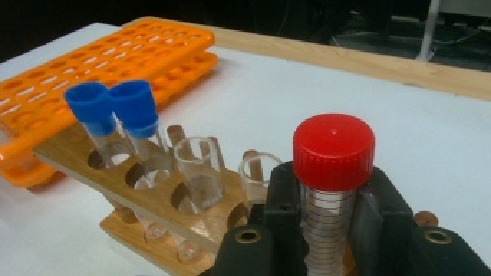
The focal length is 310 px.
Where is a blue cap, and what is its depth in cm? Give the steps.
Location: (85, 97)
Endpoints: (81, 83), (106, 134)
Apparent span = √((106 − 81)² + (134 − 83)²) = 57 px
Actual span ≈ 2.3 cm
Depth = focal length × actual span / apparent span = 310 × 2.3 / 57 = 12.5 cm
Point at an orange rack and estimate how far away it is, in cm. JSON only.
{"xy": [154, 52], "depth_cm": 32.9}
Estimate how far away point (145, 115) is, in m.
0.122
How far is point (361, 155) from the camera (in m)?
0.069
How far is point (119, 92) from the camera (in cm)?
12.1
